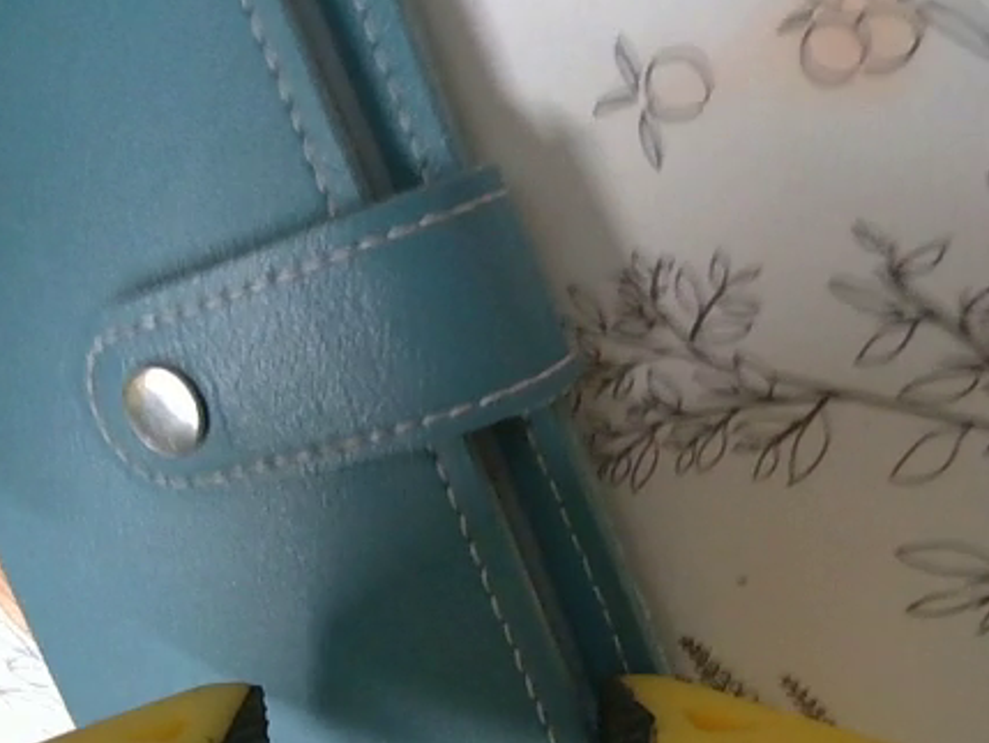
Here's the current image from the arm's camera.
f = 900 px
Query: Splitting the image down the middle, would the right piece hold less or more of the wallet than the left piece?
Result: Less
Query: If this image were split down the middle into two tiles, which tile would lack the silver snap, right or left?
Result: Right
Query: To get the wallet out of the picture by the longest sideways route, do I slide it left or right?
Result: Right
